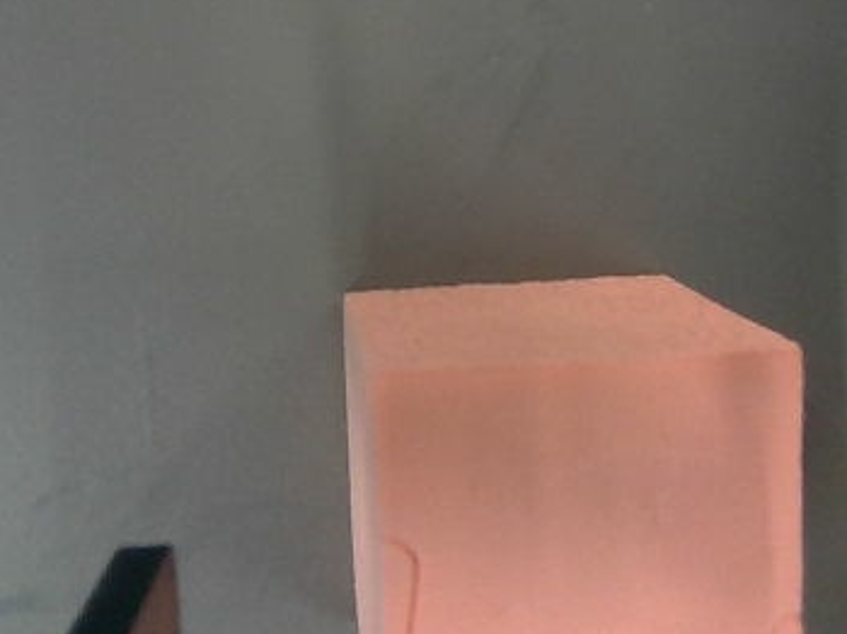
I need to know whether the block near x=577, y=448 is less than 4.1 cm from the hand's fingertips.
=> yes
